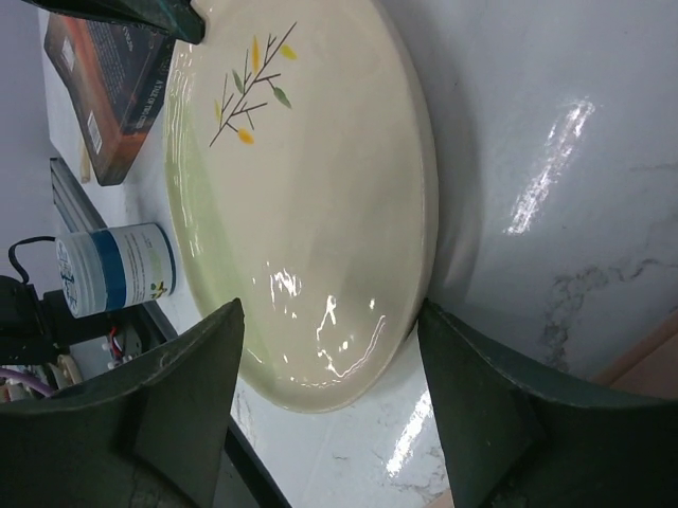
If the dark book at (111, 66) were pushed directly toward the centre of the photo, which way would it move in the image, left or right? right
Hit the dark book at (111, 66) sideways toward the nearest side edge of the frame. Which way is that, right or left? left
